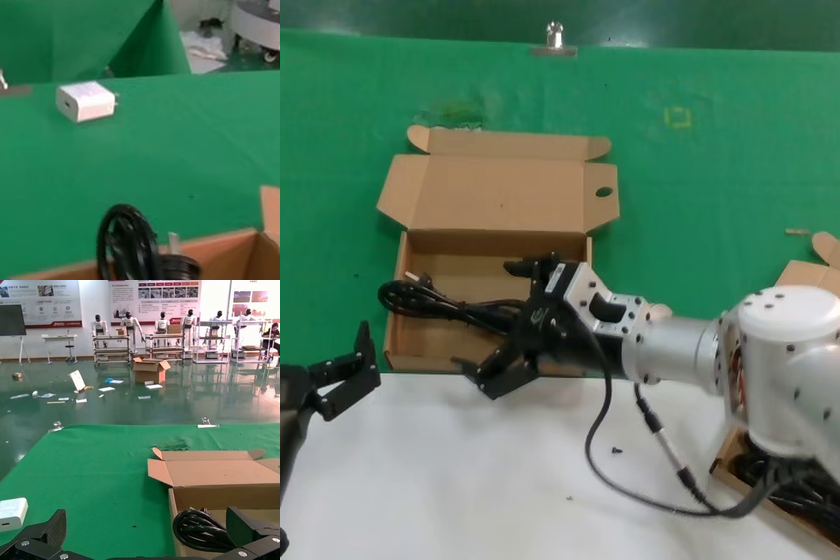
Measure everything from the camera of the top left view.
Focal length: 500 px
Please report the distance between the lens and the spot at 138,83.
around 26.6 inches
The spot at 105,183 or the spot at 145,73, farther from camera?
the spot at 145,73
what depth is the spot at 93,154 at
around 20.1 inches
